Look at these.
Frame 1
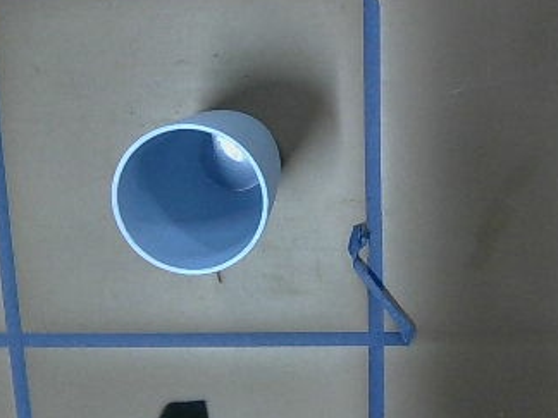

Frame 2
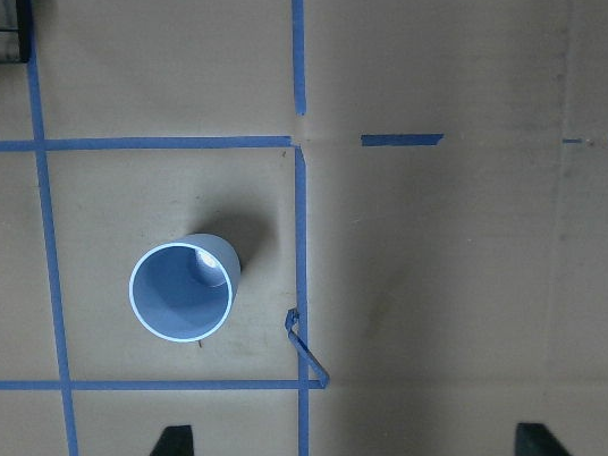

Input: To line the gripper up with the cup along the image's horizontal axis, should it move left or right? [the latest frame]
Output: Left
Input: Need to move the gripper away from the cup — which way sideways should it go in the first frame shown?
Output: Right
